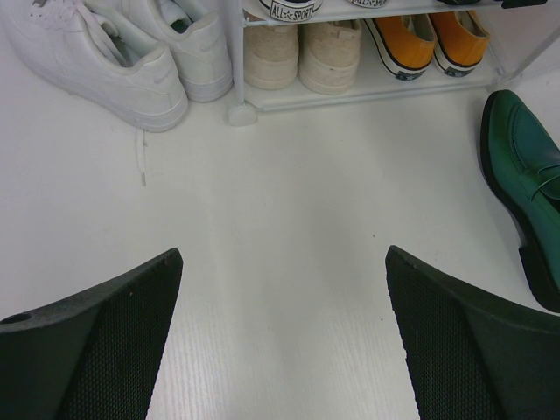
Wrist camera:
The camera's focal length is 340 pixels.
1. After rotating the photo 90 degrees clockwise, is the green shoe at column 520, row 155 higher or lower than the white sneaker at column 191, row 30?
lower
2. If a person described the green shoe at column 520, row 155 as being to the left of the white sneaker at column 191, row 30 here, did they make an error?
yes
